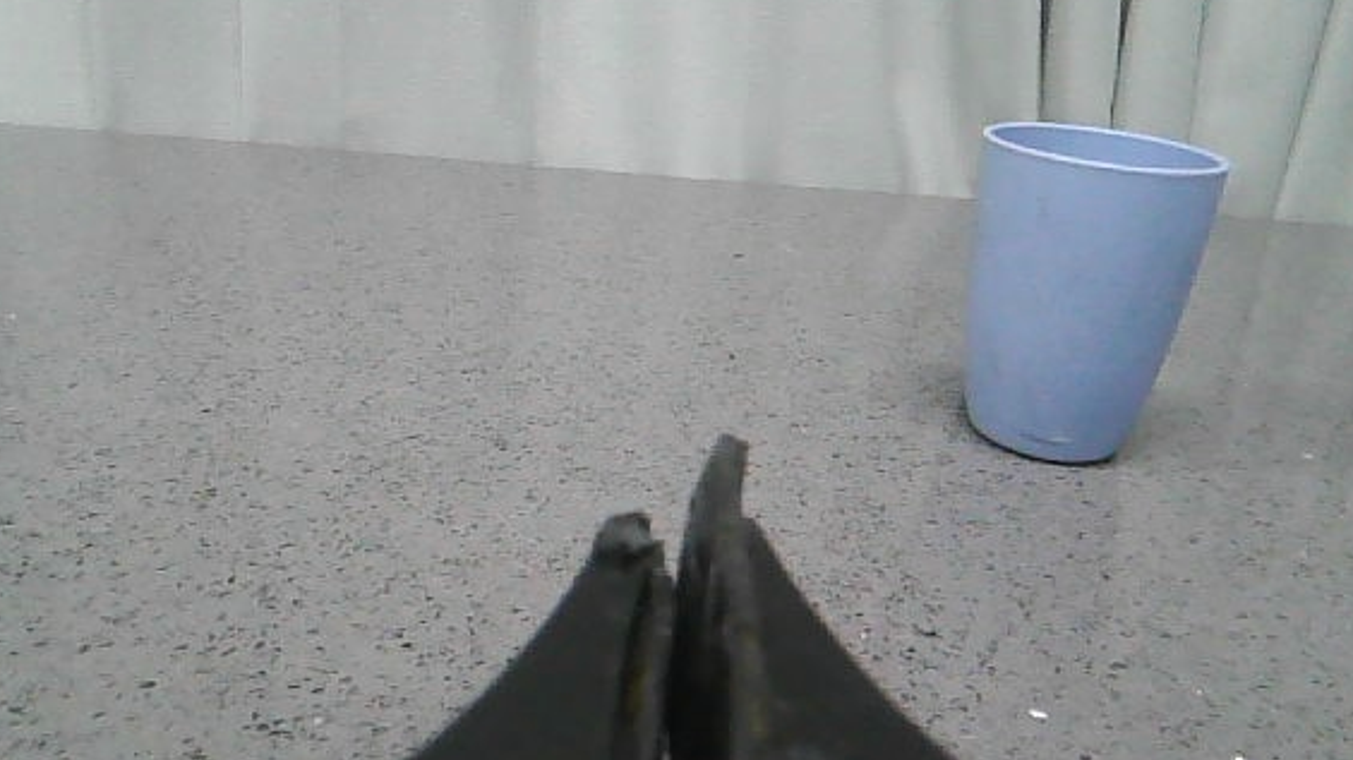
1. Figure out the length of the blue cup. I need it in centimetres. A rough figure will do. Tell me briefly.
Around 12 centimetres, longest side.
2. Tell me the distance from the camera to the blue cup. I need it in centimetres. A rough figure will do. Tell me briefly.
Around 37 centimetres.
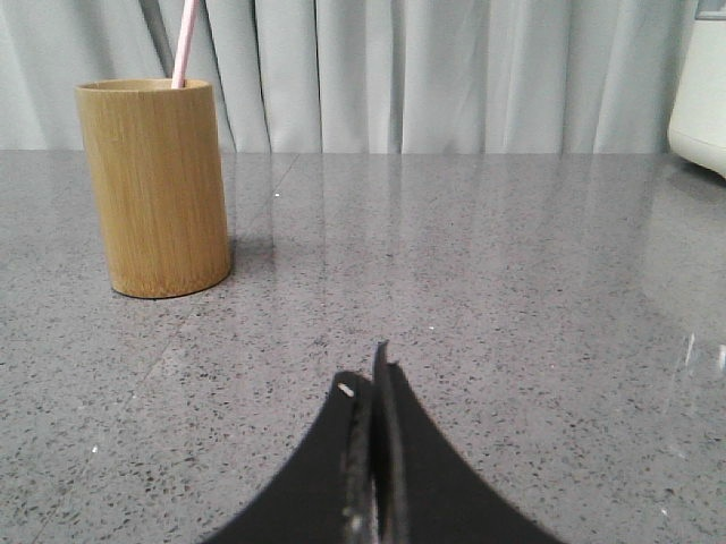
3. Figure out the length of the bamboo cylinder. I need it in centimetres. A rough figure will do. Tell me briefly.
Around 15 centimetres, longest side.
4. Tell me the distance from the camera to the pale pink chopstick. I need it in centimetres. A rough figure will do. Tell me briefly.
Around 38 centimetres.
